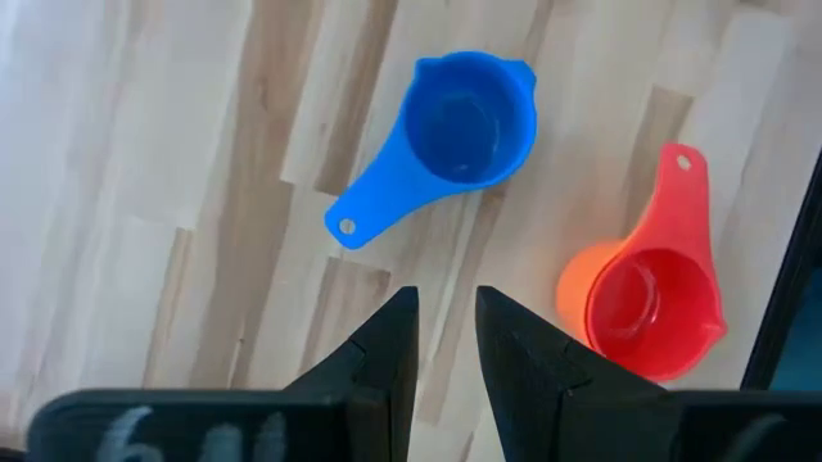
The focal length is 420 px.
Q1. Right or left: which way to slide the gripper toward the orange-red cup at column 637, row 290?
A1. right

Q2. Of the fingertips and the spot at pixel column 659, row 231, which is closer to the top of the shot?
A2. the spot at pixel column 659, row 231

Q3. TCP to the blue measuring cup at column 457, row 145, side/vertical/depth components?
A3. right: 0.018 m, then up: 0.017 m, then forward: 0.182 m

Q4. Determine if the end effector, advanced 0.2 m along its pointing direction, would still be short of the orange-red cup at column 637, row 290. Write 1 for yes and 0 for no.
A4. 0

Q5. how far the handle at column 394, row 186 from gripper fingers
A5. 0.133 m

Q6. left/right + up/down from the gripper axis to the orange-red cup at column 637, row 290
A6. right: 0.144 m, then down: 0.079 m

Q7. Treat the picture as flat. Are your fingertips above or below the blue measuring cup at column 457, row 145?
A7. below

